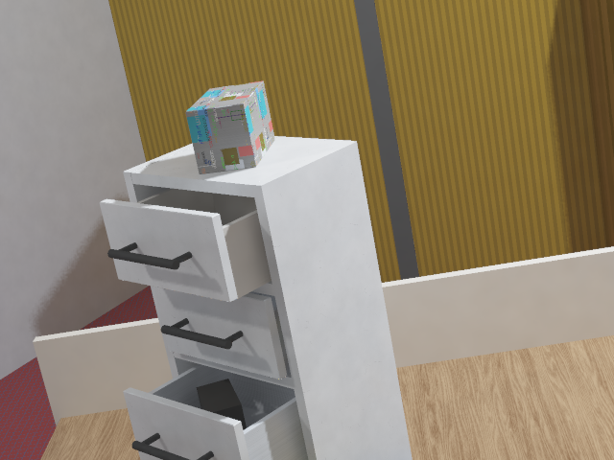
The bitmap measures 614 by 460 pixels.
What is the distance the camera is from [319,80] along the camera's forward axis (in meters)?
4.465

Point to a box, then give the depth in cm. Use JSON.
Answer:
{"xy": [230, 127], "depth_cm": 141.2}

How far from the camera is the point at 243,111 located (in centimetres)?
140.2

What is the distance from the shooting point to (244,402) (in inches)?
64.91

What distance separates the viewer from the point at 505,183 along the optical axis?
420.7 cm

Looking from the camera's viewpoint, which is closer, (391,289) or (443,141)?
(391,289)

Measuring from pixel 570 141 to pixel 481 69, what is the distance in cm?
39.2

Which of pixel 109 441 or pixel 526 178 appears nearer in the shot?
pixel 109 441

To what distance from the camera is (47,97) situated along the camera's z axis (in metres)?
4.605

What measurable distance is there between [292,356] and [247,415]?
9.56 inches

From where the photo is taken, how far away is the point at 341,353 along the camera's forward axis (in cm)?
146.7

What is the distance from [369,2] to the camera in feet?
8.622

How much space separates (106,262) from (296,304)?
359.1 cm

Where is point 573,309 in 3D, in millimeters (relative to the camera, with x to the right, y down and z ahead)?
(438, 130, 1959)

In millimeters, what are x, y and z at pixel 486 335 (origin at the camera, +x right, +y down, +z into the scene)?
(299, 176, 1980)

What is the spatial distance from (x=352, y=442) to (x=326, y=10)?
3.032m

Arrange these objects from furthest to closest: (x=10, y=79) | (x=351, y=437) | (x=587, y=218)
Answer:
(x=10, y=79), (x=587, y=218), (x=351, y=437)

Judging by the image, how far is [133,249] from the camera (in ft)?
4.740
